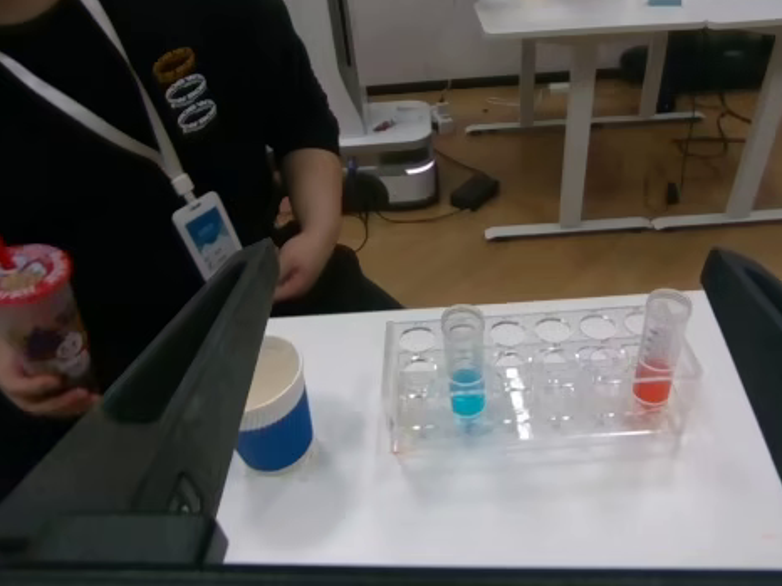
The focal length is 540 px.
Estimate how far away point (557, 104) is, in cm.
292.7
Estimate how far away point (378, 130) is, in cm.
206.8
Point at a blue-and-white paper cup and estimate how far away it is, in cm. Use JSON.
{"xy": [276, 435], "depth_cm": 39.1}
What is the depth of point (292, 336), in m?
0.55
